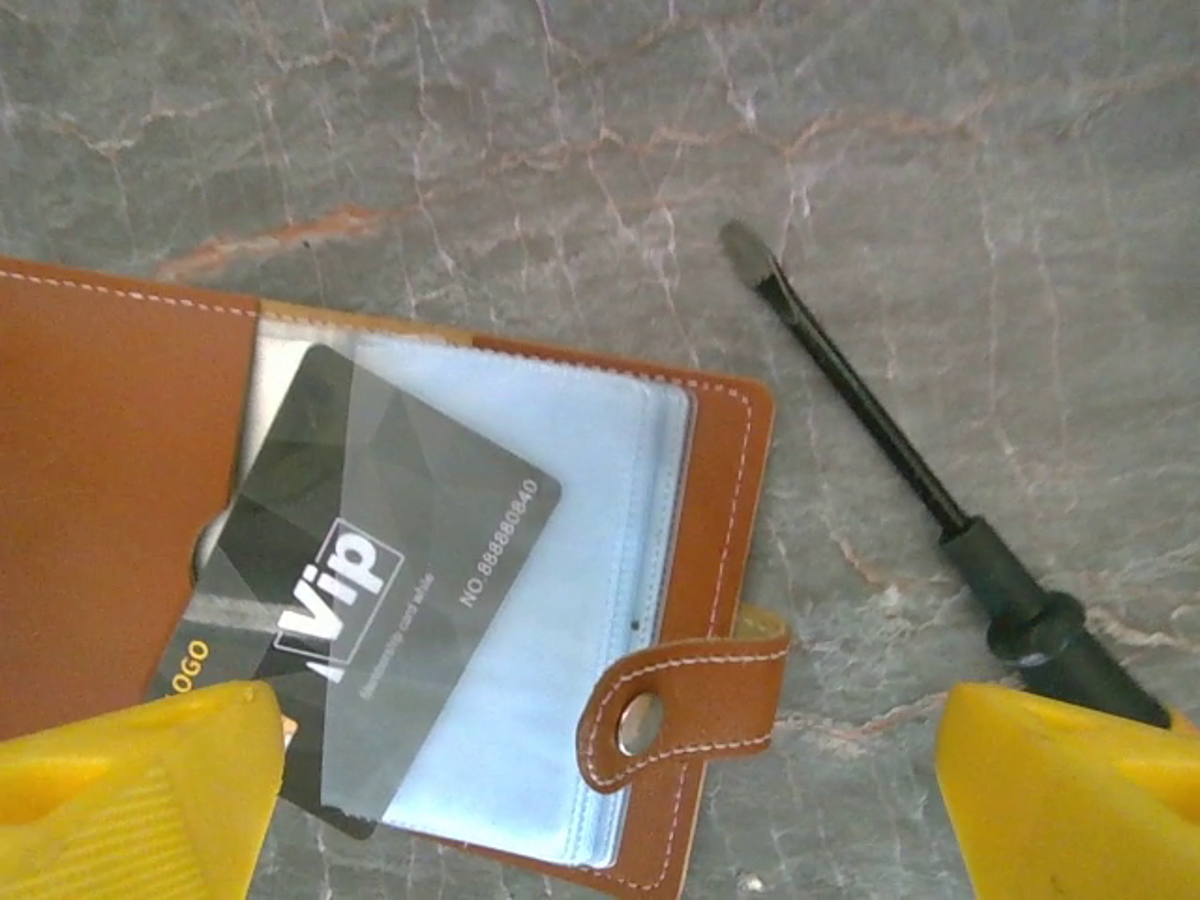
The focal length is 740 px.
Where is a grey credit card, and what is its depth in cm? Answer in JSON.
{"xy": [381, 533], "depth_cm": 13.9}
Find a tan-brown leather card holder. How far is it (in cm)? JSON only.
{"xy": [122, 370], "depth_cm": 14.6}
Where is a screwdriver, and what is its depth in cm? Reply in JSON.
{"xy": [1039, 636], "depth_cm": 11.6}
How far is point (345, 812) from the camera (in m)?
0.146
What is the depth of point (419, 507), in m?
0.137
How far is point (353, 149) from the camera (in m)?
0.145
